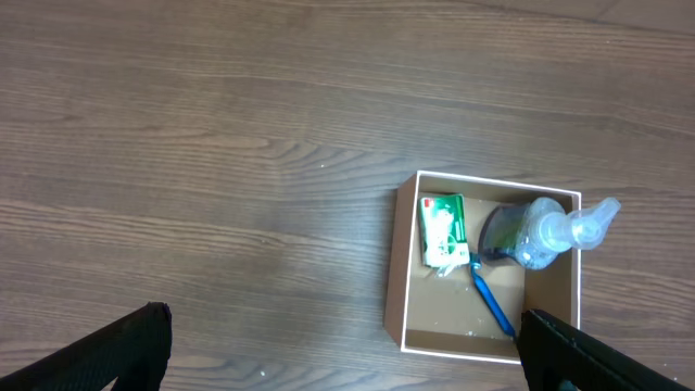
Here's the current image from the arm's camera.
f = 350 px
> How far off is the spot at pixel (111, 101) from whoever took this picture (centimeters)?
47 centimeters.
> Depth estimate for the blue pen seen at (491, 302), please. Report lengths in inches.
18 inches.
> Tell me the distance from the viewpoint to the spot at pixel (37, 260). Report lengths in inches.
17 inches.
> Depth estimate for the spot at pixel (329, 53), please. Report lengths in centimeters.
50 centimeters.
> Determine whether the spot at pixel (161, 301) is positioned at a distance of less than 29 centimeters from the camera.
No.
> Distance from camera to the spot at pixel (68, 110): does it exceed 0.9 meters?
No.
